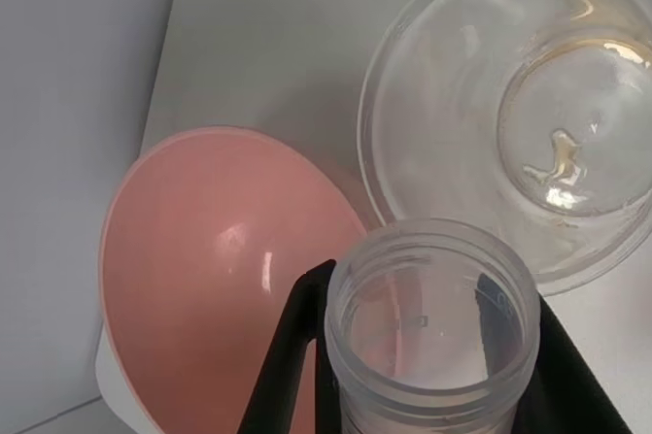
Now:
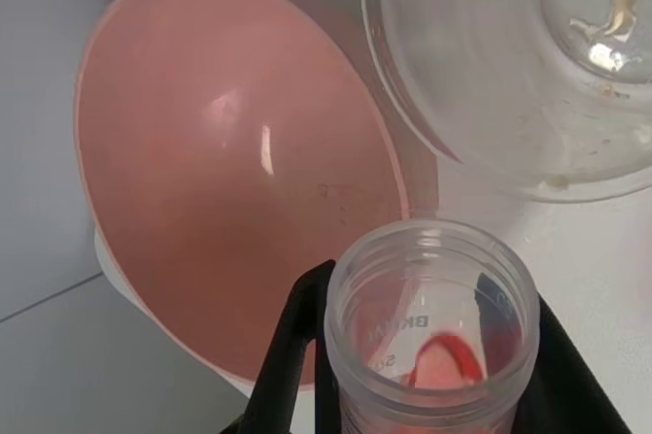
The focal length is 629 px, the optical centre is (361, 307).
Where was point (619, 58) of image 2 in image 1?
[567, 197]
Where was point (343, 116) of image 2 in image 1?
[335, 246]
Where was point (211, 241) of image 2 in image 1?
[213, 357]
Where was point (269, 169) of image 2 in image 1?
[268, 289]
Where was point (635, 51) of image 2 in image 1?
[580, 192]
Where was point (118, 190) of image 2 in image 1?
[132, 310]
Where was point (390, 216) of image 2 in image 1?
hidden
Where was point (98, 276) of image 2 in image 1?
[96, 399]
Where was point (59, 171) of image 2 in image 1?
[74, 297]
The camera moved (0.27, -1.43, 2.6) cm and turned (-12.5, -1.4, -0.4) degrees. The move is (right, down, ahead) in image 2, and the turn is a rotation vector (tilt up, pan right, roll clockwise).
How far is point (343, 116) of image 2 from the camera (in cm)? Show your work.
In image 1: (335, 246)
Lens distortion: small
With the camera's turn undone = (335, 246) rotated by (12.5, 1.4, 0.4) degrees = (351, 102)
Shift in y = 102 - 116 = -14 px
Pixels from centre = 102 - 307 = -205 px
Depth = (focal length × move down - pixels from centre × move ahead) / shift = (629 × (-1.43) - (-205) × 2.6) / (-14) = (-899.47 - (-533)) / (-14) = -366.47 / (-14) = 26.2 cm
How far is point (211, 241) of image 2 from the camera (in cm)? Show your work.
In image 1: (213, 357)
Lens distortion: small
With the camera's turn undone = (213, 357) rotated by (12.5, 1.4, 0.4) degrees = (228, 218)
Shift in y = 218 - 241 = -23 px
Pixels from centre = 218 - 307 = -89 px
Depth = (focal length × move down - pixels from centre × move ahead) / shift = (629 × (-1.43) - (-89) × 2.6) / (-23) = (-899.47 - (-231.4)) / (-23) = -668.07 / (-23) = 29.0 cm
